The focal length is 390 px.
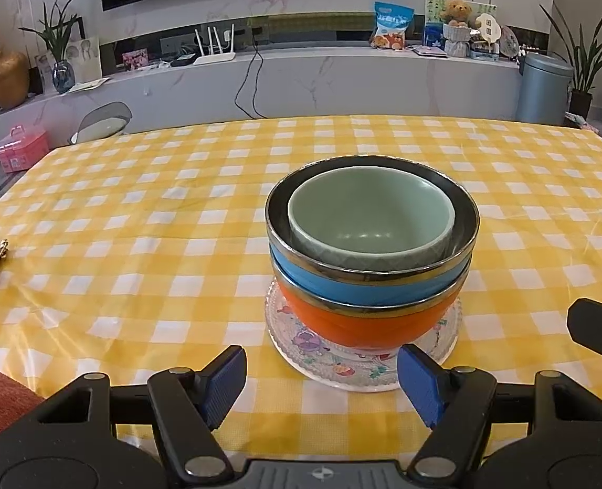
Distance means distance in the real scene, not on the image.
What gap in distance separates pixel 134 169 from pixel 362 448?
0.483 meters

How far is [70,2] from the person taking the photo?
1.501m

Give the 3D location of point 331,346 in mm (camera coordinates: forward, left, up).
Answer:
(250, -20, -66)

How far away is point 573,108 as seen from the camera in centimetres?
156.6

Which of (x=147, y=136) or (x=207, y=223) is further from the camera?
(x=147, y=136)

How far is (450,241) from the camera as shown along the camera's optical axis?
0.196 meters

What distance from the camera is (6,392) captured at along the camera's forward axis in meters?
0.144

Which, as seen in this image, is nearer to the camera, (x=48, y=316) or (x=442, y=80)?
(x=48, y=316)

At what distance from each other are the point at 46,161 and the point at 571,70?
1843mm

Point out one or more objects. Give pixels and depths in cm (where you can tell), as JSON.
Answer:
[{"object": "blue bowl", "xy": [348, 289], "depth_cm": 18.9}, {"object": "clear glass plate", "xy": [440, 341]}, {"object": "pale green bowl", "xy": [372, 219], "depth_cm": 23.4}, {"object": "orange bowl", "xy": [362, 326], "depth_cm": 20.0}, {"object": "yellow checked cloth", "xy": [161, 223], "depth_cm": 40.7}]

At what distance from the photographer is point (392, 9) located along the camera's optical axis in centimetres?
156.2

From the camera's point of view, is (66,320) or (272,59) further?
(272,59)

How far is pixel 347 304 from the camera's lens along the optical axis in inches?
7.62

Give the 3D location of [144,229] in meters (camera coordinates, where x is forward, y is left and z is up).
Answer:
(0.401, 0.170, 0.018)

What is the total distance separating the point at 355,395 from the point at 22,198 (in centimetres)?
57.4

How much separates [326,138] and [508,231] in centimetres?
29.9

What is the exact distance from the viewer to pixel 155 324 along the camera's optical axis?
29.3cm

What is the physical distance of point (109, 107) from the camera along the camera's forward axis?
50.09 inches
